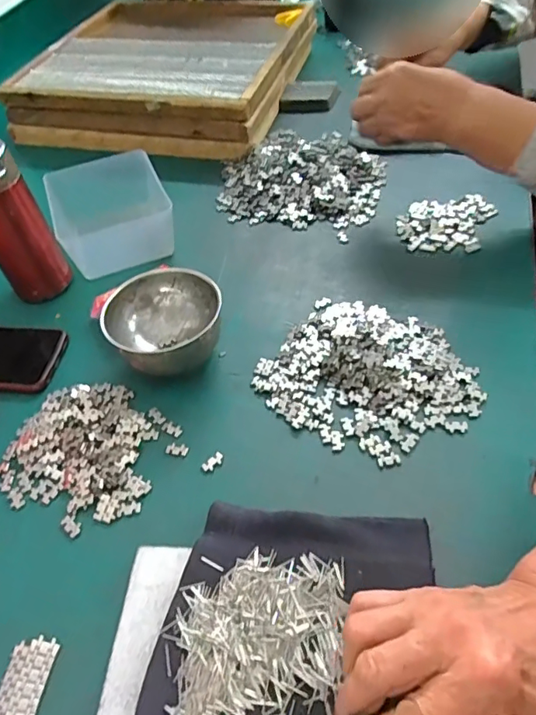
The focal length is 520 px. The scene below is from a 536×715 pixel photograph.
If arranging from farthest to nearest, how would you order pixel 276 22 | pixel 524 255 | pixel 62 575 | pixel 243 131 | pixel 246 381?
pixel 276 22, pixel 243 131, pixel 524 255, pixel 246 381, pixel 62 575

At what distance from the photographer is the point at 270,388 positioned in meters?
0.48

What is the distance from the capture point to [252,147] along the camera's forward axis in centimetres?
71.2

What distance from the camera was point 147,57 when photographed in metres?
0.80

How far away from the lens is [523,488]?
0.39 metres

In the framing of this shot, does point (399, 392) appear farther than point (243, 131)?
No

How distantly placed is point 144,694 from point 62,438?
215 mm

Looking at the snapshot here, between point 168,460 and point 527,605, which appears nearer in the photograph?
point 527,605

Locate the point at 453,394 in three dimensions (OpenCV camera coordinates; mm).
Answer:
(160, 32, 453)

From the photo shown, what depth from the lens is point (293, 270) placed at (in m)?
0.58

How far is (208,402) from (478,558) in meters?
0.25

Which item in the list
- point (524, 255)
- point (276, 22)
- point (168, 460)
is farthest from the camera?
point (276, 22)

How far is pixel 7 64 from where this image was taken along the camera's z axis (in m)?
0.99

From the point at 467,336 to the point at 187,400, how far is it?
0.885ft

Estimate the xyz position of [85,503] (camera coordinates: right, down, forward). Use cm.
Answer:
(-14.5, 11.6, 41.7)

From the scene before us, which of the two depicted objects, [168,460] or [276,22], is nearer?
[168,460]

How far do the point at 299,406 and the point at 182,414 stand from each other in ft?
0.34

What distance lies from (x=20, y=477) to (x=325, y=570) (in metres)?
0.26

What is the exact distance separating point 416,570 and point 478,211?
428 mm

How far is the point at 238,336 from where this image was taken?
519 mm

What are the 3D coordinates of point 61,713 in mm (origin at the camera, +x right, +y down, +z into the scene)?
(-129, 223, 328)

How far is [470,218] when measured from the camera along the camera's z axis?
23.85 inches

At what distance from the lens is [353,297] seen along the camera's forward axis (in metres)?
0.54
